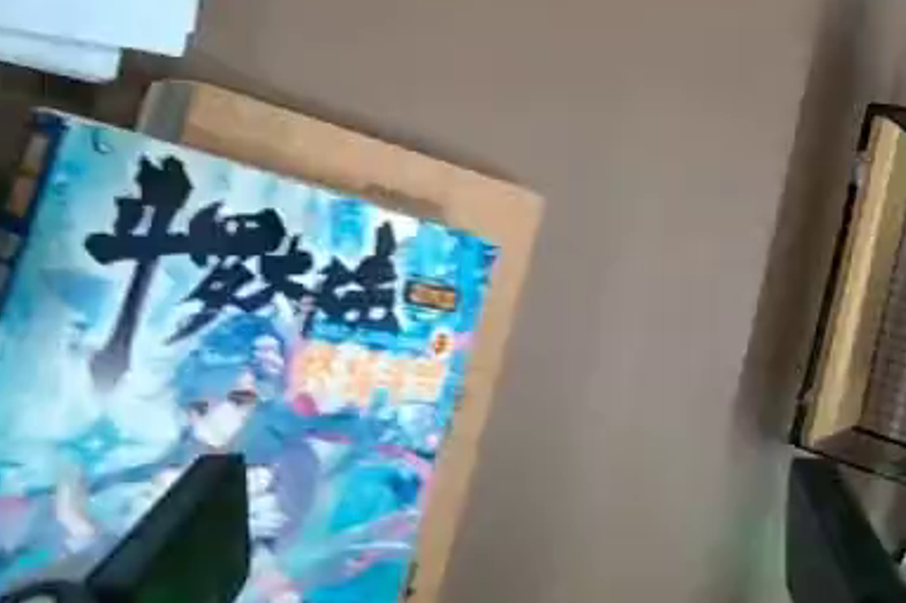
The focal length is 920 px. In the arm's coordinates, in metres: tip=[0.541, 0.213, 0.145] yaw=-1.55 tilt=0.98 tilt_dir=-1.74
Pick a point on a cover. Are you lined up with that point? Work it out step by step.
Cover: at (199, 374)
Going straight down, the gripper lands at: (166, 317)
Gap right in the picture: about 0.007 m
Gap up in the picture: about -0.018 m
Picture right, in the arm's axes = (cos(yaw), sin(yaw)) = (cos(-1.55), sin(-1.55)) = (0.021, -1.000)
Picture up, in the arm's axes = (-sin(yaw), cos(yaw)) = (1.000, 0.021)
Move = gap right * picture right + gap up * picture up = 0.007 * (0.021, -1.000) + (-0.018) * (1.000, 0.021) = (-0.018, -0.007) m
New position = tip + move = (0.541, 0.213) + (-0.018, -0.007) = (0.523, 0.206) m
Distance to move = sqrt((-0.018)^2 + (-0.007)^2) = 0.019 m
Lined up (within 0.02 m)? 0.019 < 0.02, so yes
